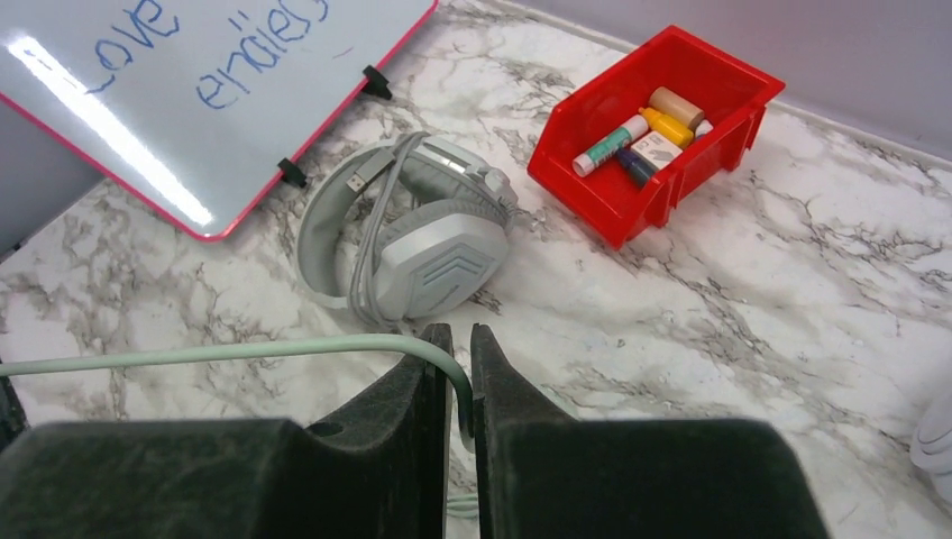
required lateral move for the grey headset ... left
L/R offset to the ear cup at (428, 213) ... 3.2 centimetres to the left
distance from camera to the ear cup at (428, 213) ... 36.9 centimetres
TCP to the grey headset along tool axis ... 15.8 centimetres
